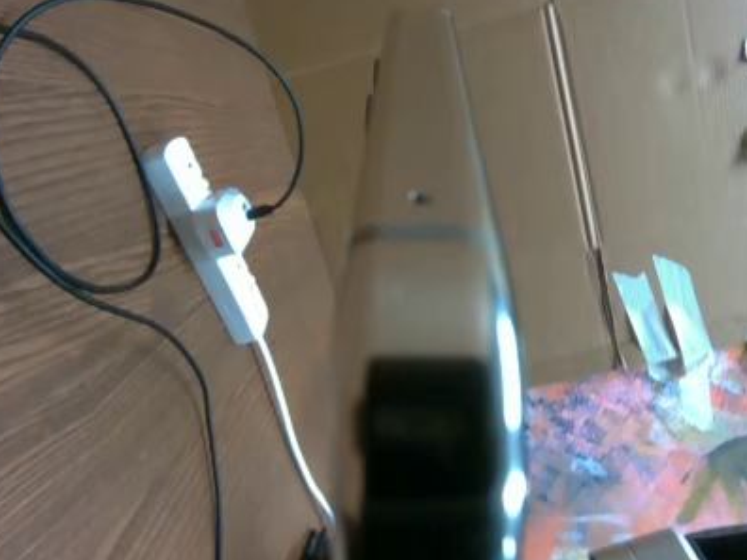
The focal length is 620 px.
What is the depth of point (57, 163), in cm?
41.3
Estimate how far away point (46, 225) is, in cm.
38.9
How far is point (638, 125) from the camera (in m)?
0.953
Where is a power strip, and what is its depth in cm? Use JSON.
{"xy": [214, 229], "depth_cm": 53.2}
